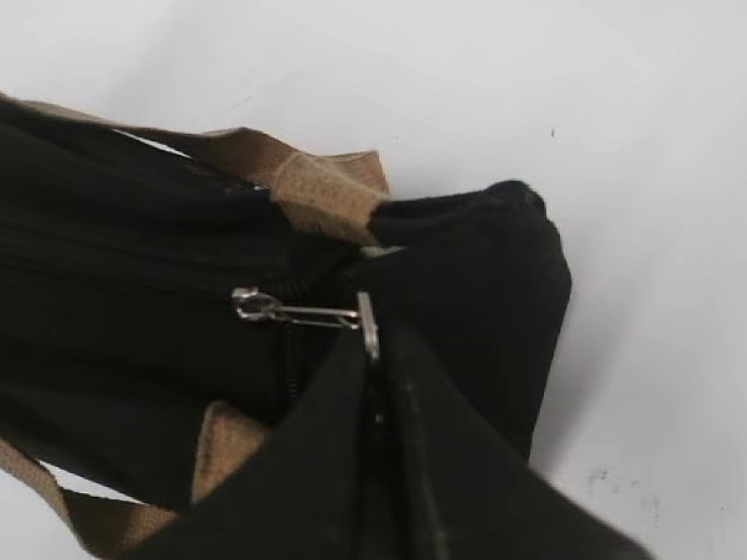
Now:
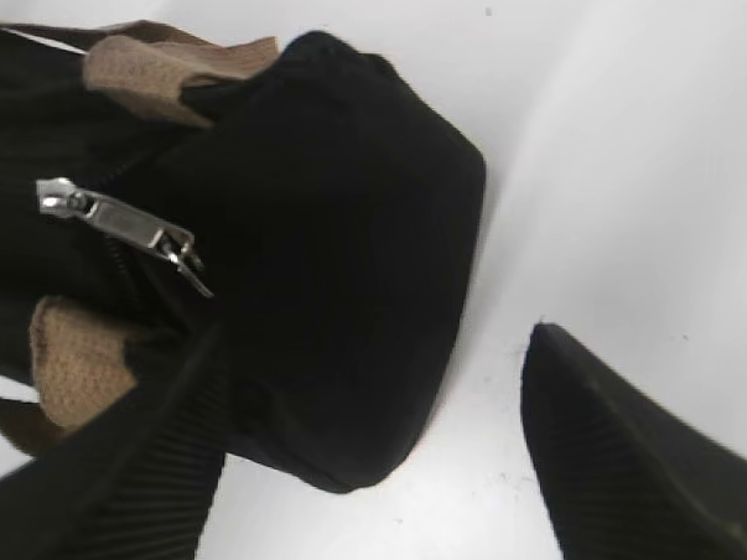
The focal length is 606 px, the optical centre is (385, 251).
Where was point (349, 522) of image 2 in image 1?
out of view
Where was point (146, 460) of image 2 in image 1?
on the gripper
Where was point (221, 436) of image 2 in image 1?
on the gripper
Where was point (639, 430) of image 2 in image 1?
on the gripper
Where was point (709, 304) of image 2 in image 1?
out of view
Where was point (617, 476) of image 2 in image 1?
on the gripper
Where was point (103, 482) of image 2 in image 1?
on the gripper
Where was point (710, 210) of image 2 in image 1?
out of view
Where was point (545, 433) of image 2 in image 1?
on the gripper
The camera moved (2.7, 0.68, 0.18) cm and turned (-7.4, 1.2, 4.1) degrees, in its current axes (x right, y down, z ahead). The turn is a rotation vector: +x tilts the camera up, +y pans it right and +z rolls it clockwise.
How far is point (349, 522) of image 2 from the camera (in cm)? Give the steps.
Match in image 1: out of view, so can't triangulate
Estimated depth ~ 31.1 cm
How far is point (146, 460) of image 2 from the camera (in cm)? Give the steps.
Match in image 1: it moves with the camera, so can't triangulate
Estimated depth ~ 8.0 cm
